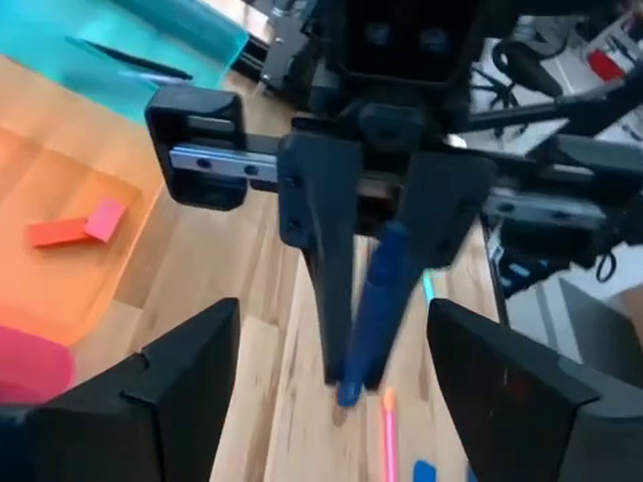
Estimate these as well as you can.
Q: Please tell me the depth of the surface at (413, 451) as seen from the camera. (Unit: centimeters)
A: 42.0 cm.
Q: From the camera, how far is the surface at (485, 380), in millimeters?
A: 82 mm.
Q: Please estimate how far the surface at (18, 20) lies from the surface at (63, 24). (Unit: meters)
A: 0.089 m.
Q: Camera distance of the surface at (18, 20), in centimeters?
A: 37.4 cm.
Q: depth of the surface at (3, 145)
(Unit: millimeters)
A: 354 mm.
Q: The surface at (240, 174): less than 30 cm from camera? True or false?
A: True.
